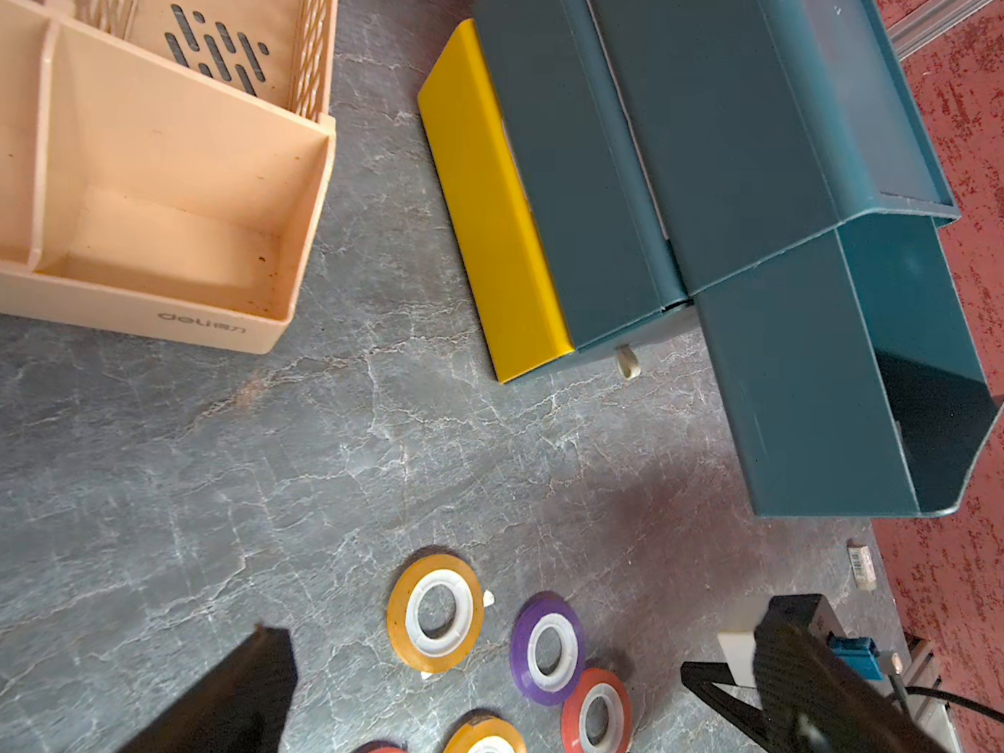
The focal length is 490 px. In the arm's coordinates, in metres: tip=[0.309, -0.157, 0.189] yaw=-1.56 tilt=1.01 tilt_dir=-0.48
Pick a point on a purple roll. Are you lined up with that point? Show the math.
Purple roll: pixel (548, 614)
Going straight down, the gripper lands at: (294, 606)
Gap right in the image ~ 0.148 m
Gap up in the image ~ -0.008 m
Image right, in the arm's axes = (cos(yaw), sin(yaw)) = (cos(-1.56), sin(-1.56)) = (0.011, -1.000)
Image up, in the arm's axes = (-sin(yaw), cos(yaw)) = (1.000, 0.011)
Move = gap right * image right + gap up * image up = 0.148 * (0.011, -1.000) + (-0.008) * (1.000, 0.011) = (-0.006, -0.148) m
Goal = tip + move = (0.309, -0.157) + (-0.006, -0.148) = (0.303, -0.305) m
Length of the move = sqrt((-0.006)**2 + (-0.148)**2) = 0.148 m
Lined up (within 0.02 m)? 0.148 >= 0.02, so no
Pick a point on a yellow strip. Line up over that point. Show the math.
Yellow strip: pixel (490, 212)
Going straight down, the gripper lands at: (294, 606)
Gap right in the image ~ 0.066 m
Gap up in the image ~ 0.205 m
Image right, in the arm's axes = (cos(yaw), sin(yaw)) = (cos(-1.56), sin(-1.56)) = (0.011, -1.000)
Image up, in the arm's axes = (-sin(yaw), cos(yaw)) = (1.000, 0.011)
Move = gap right * image right + gap up * image up = 0.066 * (0.011, -1.000) + 0.205 * (1.000, 0.011) = (0.206, -0.064) m
Goal = tip + move = (0.309, -0.157) + (0.206, -0.064) = (0.515, -0.221) m
Length of the move = sqrt(0.206**2 + (-0.064)**2) = 0.216 m
Lined up before the move (within 0.02 m)? 0.216 >= 0.02, so no
